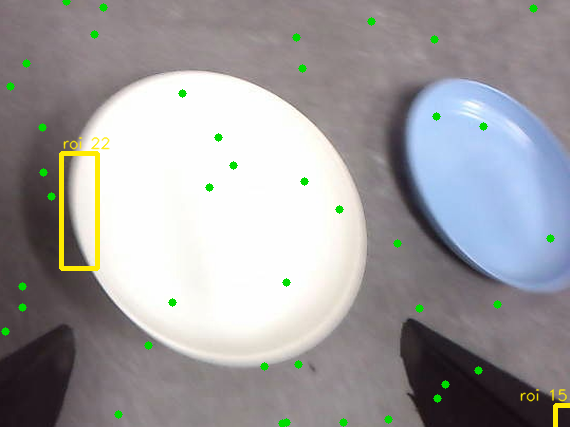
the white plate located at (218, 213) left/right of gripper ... left
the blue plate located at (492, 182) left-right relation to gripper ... right
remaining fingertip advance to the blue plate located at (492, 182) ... 0.33m
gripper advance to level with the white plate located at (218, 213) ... 0.22m
